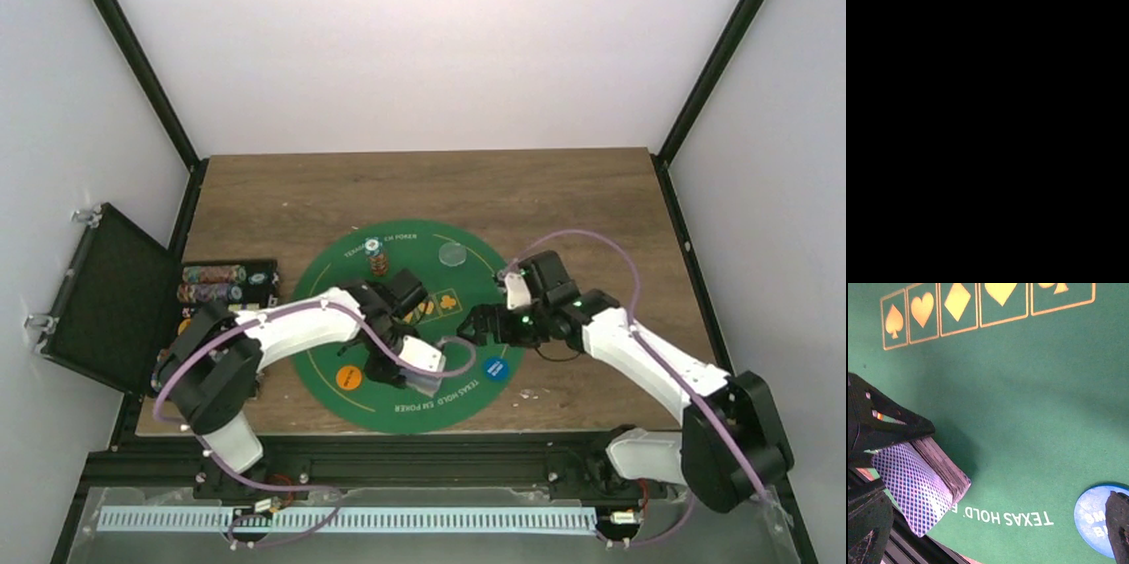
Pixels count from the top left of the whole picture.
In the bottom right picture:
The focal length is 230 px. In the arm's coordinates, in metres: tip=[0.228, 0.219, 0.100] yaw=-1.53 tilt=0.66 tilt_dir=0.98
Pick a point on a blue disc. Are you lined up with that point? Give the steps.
Blue disc: pixel (1096, 514)
Going straight down, the gripper lands at: (1060, 464)
Gap right in the image ≈ 0.026 m
Gap up in the image ≈ -0.030 m
Image right, in the arm's axes = (cos(yaw), sin(yaw)) = (cos(-1.53), sin(-1.53)) = (0.041, -0.999)
Image up, in the arm's axes = (-sin(yaw), cos(yaw)) = (0.999, 0.041)
Move = gap right × image right + gap up × image up = 0.026 × (0.041, -0.999) + (-0.030) × (0.999, 0.041) = (-0.029, -0.027) m
New position = tip + move = (0.228, 0.219) + (-0.029, -0.027) = (0.199, 0.192) m
Length of the move = √((-0.029)² + (-0.027)²) = 0.040 m
Lined up (within 0.02 m)? 0.040 ≥ 0.02, so no
